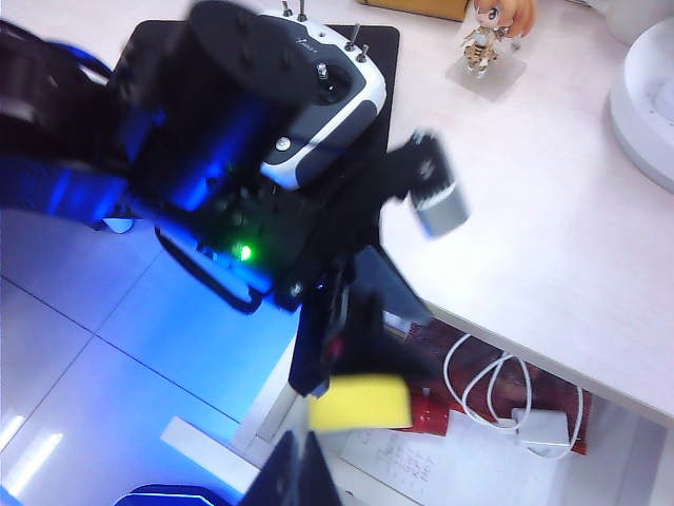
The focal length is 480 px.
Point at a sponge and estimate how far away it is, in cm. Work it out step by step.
Location: (359, 401)
Edges: (309, 404), (409, 399)
Span in pixels = sqrt((409 - 309)**2 + (404 - 399)**2) = 100 px
True span ~ 10.1 cm
Depth = focal length * true span / span in pixels = 480 * 10.1 / 100 = 48.5 cm
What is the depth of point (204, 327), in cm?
119.7
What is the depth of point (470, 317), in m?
0.385
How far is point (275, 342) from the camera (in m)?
1.165
